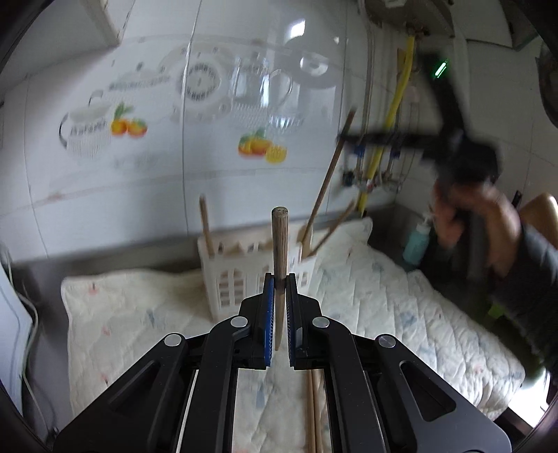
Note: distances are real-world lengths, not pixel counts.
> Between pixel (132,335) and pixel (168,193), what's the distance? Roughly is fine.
roughly 0.26 metres
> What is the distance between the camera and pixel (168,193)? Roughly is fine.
0.33 metres or so.
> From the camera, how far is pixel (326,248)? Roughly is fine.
Roughly 0.53 metres from the viewpoint.
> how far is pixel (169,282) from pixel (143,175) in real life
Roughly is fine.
Roughly 0.20 metres.
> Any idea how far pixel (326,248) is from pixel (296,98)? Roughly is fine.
Best guess: 0.36 metres.
